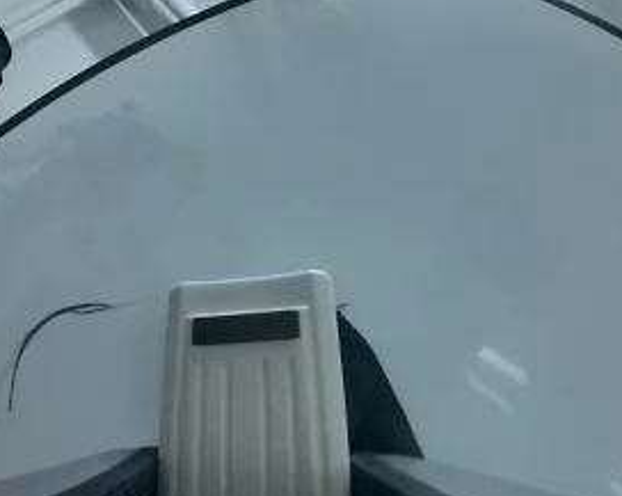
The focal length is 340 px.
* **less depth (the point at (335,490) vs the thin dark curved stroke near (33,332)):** The point at (335,490)
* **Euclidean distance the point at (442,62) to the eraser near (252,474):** 0.26 m
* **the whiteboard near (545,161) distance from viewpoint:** 0.17 m
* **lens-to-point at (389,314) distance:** 0.13 m
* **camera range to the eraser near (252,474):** 0.07 m
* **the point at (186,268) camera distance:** 0.14 m
